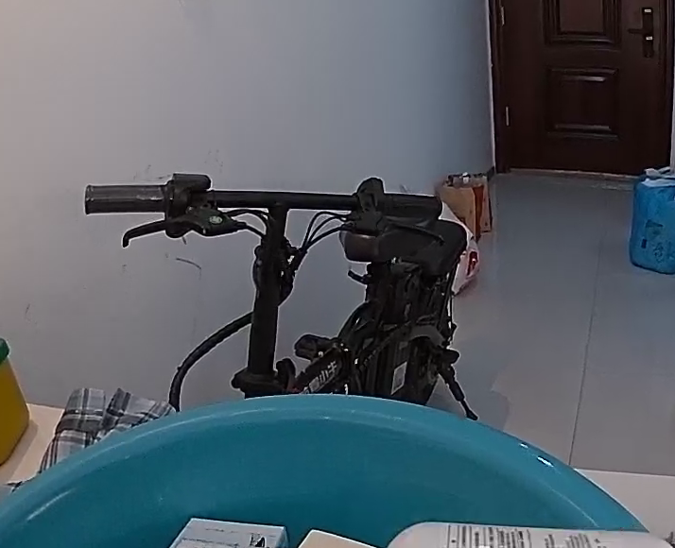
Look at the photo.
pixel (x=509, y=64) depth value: 3.67 m
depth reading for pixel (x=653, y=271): 2.24 m
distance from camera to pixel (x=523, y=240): 2.72 m
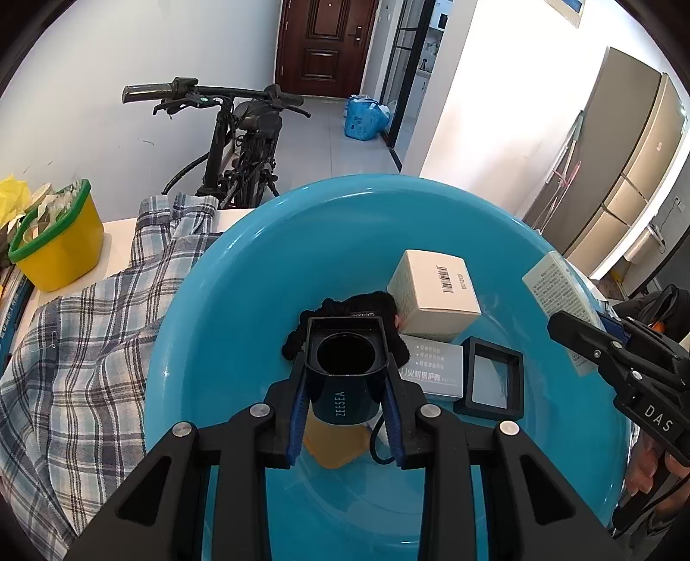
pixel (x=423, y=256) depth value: 0.21 m
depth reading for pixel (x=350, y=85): 2.90 m
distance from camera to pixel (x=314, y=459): 0.15 m
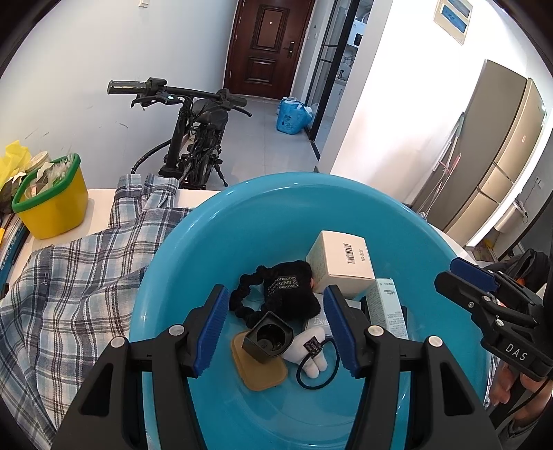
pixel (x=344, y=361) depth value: 0.07 m
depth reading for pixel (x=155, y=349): 0.06 m
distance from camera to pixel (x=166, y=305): 0.12 m
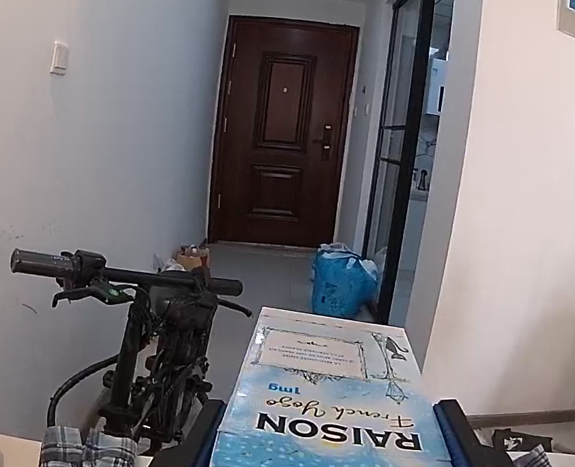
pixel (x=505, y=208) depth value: 1.40 m
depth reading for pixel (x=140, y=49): 1.70 m
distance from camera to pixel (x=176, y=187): 2.80 m
